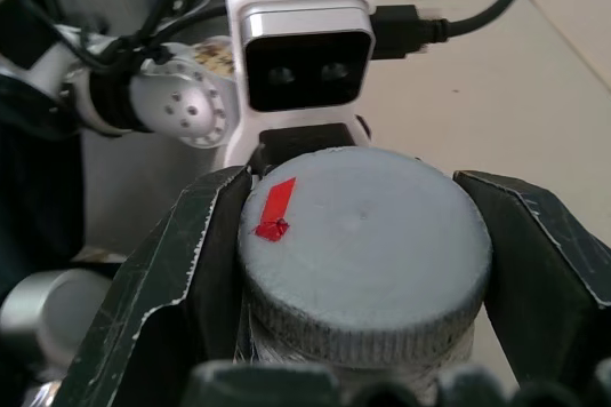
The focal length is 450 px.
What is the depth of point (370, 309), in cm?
6.9
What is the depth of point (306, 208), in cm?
8.6
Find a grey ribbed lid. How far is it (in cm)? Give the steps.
Pixel: (362, 265)
Edge pixels: (238, 238), (483, 297)
Size in pixels = √((483 - 238)² + (297 - 238)²) = 252 px
Actual size ≈ 4.3 cm
Distance = focal length × actual size / size in pixels = 450 × 4.3 / 252 = 7.7 cm
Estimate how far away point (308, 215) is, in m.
0.085
